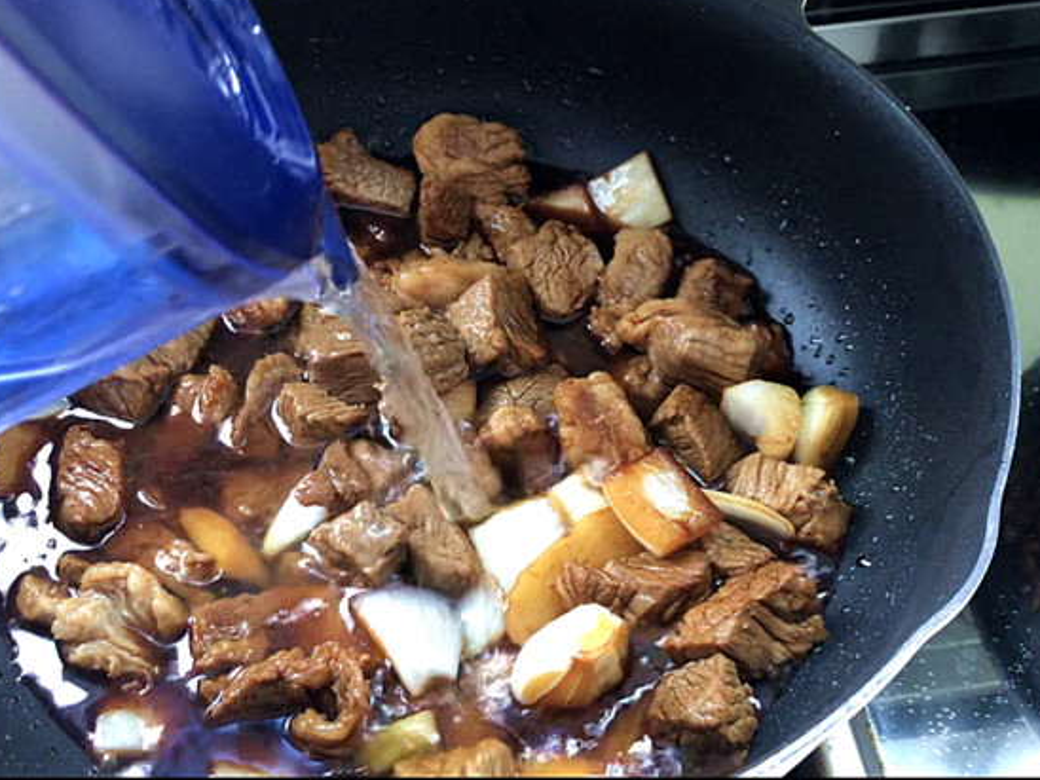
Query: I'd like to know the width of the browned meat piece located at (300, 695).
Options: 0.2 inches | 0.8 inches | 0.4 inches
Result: 0.8 inches
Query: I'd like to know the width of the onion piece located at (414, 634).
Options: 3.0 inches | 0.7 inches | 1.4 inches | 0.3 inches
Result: 0.7 inches
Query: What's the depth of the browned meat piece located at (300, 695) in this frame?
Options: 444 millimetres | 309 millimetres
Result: 444 millimetres
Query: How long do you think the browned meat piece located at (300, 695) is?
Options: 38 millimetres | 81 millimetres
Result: 38 millimetres
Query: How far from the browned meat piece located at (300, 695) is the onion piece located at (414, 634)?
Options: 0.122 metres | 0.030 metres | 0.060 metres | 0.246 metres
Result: 0.030 metres
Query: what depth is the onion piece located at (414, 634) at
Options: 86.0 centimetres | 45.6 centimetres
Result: 45.6 centimetres
